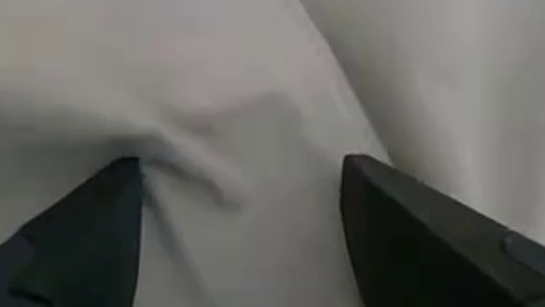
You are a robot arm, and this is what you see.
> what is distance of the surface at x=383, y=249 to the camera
9 cm
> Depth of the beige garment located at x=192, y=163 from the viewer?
11 cm
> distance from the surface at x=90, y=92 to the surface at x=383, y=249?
6 cm
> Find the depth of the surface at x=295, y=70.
12 cm
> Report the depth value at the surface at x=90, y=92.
10 cm
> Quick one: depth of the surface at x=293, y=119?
12 cm
